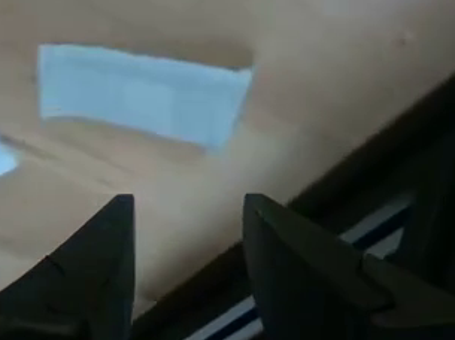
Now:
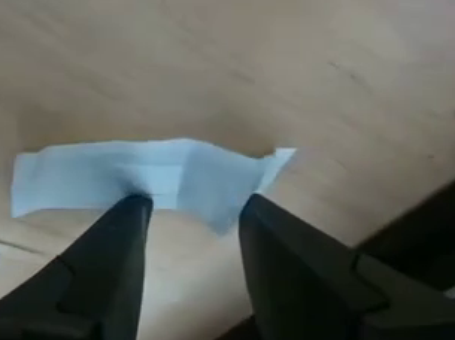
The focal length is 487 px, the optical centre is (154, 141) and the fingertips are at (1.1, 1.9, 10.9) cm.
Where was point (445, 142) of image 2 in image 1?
[391, 67]
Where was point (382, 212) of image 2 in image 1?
[345, 138]
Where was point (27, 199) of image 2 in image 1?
[50, 101]
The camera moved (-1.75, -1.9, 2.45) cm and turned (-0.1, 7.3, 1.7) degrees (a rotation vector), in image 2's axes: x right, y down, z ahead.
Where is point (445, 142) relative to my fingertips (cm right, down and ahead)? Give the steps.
In image 1: (391, 67)
Lens distortion: small
With the camera's turn undone = (391, 67) rotated by (0.1, -7.3, -1.7) degrees = (316, 64)
Disparity in x = 316 - 445 = -129 px
Pixels from centre = 316 - 154 = 162 px
Depth = (focal length · move right - pixels from centre · move ahead) / disparity = (487 · (-1.75) - 162 · 2.45) / (-129) = (-852.25 - 396.9) / (-129) = -1249.15 / (-129) = 9.7 cm
Right of the camera = (x - centre x) · depth / focal length = (445 - 154) · 9.7 / 487 = 5.8 cm
Down from the camera = (y - centre y) · depth / focal length = (142 - 141) · 9.7 / 487 = 0.0 cm
From the fingertips = (right, down, depth) - fingertips = (5.8, 0.0, 9.7) - (1.1, 1.9, 10.9) = (4.7, -1.9, -1.2) cm
Is that point where the fingertips would close? no
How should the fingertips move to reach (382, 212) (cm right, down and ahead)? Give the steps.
In image 1: (345, 138)
Lens distortion: small
With the camera's turn undone = (345, 138) rotated by (0.1, -7.3, -1.7) degrees = (276, 133)
Disparity in x = 276 - 382 = -106 px
Pixels from centre = 276 - 154 = 122 px
Depth = (focal length · move right - pixels from centre · move ahead) / disparity = (487 · (-1.75) - 122 · 2.45) / (-106) = (-852.25 - 298.9) / (-106) = -1151.15 / (-106) = 10.9 cm
Right of the camera = (x - centre x) · depth / focal length = (382 - 154) · 10.9 / 487 = 5.1 cm
Down from the camera = (y - centre y) · depth / focal length = (212 - 141) · 10.9 / 487 = 1.6 cm
From the fingertips = (right, down, depth) - fingertips = (5.1, 1.6, 10.9) - (1.1, 1.9, 10.9) = (4.0, -0.3, 0.0) cm
Is that point where the fingertips would close? maybe
